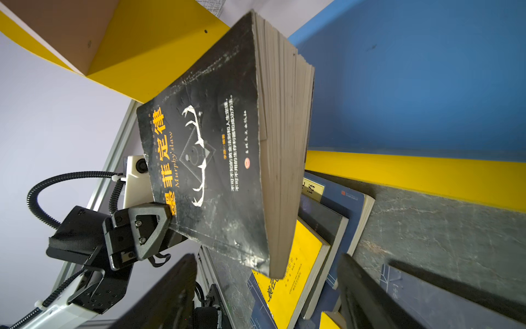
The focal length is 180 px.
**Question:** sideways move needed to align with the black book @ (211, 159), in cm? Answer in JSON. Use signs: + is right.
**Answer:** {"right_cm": -4.3}

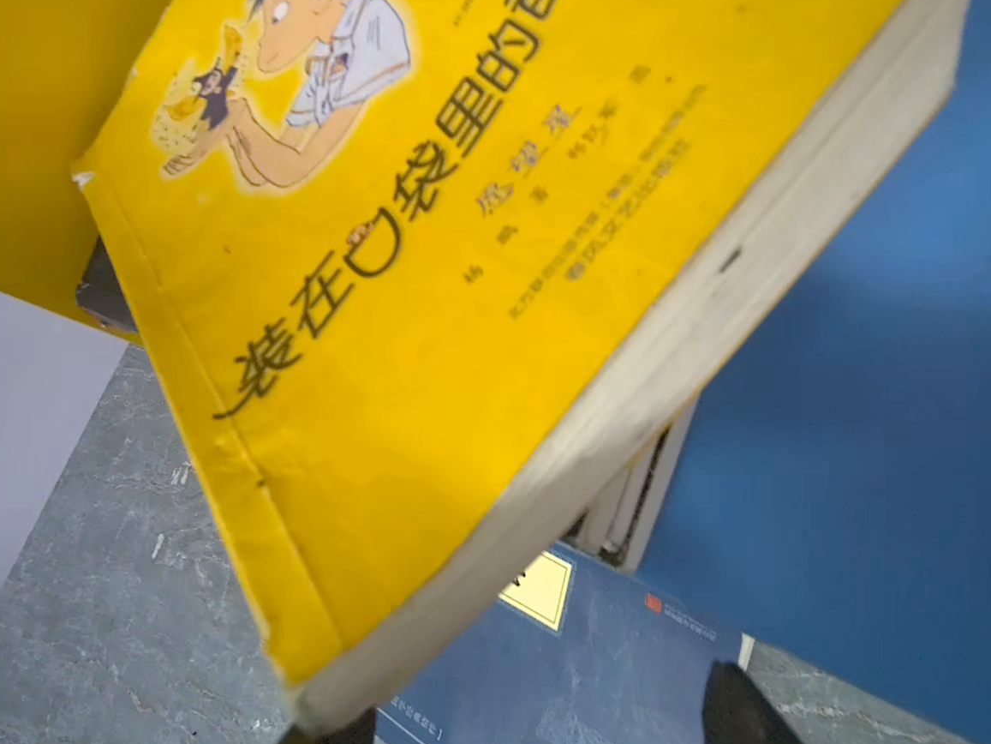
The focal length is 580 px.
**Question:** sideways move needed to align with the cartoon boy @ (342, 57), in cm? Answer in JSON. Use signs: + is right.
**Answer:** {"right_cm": -4.6}

